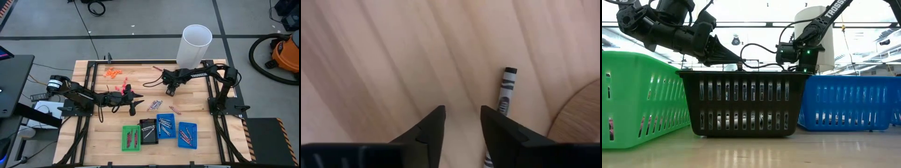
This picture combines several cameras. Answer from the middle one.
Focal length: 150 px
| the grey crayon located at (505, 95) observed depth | 111 millimeters. |
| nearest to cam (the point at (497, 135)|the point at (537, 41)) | The point at (497, 135). |
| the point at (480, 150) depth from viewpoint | 117 millimeters. |
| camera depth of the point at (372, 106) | 102 millimeters. |
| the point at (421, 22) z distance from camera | 99 millimeters. |
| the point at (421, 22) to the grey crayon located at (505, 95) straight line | 78 millimeters. |
